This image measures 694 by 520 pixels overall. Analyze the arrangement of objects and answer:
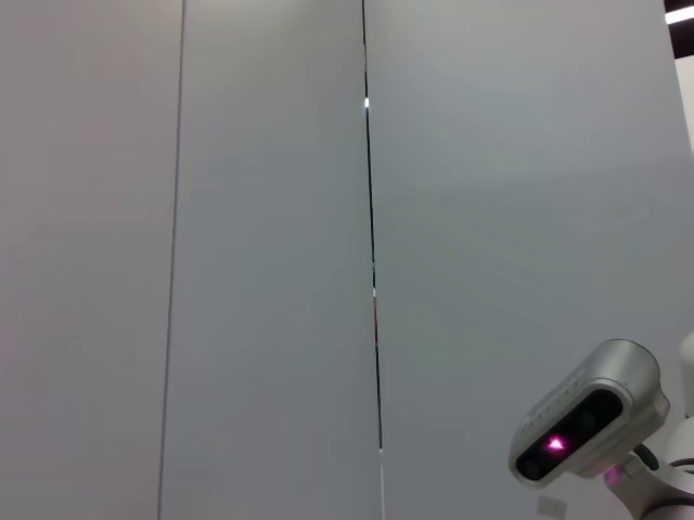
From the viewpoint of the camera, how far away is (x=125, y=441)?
44.6 centimetres

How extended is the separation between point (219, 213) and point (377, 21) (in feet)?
1.82

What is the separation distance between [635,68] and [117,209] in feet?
2.15

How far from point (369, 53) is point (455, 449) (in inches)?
22.88

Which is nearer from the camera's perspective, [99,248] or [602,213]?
[99,248]

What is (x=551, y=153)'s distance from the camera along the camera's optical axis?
2.749 feet

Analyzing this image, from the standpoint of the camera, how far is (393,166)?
937mm

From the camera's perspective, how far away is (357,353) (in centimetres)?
83.0

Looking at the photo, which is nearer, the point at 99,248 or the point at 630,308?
the point at 99,248

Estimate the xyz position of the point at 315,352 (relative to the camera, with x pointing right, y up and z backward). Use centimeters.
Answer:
(-2.7, -9.8, -72.2)

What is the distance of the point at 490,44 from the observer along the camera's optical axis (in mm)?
906

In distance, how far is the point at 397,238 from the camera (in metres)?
0.91

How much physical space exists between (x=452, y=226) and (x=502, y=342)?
16.6 centimetres

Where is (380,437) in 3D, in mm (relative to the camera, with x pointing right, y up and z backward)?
(53, -229, -867)

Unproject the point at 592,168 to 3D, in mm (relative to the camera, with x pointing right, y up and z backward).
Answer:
(308, 116, -812)

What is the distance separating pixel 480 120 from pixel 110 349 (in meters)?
0.61

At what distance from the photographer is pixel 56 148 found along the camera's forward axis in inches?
16.48

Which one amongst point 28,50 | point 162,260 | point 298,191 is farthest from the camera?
point 298,191

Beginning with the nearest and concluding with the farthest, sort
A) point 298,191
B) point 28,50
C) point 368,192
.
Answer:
1. point 28,50
2. point 298,191
3. point 368,192

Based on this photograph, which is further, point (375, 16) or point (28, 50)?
point (375, 16)

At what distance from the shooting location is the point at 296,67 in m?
0.76

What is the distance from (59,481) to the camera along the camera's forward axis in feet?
1.29

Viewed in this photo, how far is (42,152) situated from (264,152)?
0.28 m
